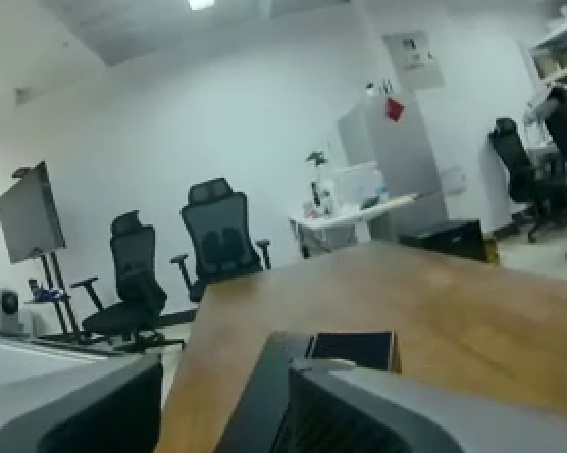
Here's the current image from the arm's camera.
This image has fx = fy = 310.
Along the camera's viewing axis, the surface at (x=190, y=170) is 264 centimeters out.
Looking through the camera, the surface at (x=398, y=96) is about 222 centimeters away.
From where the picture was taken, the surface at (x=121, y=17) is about 211 centimeters away.
